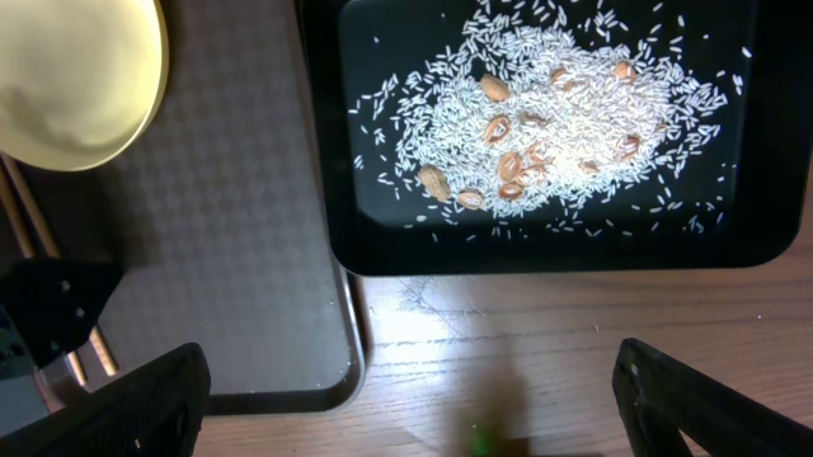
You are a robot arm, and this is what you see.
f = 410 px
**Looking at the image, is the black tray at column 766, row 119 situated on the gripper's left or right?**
My answer: right.

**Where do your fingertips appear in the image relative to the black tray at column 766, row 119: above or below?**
In the image, the fingertips are below the black tray at column 766, row 119.

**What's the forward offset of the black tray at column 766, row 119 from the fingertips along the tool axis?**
Approx. 18 cm.

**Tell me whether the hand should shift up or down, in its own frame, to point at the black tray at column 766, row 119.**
It's up.

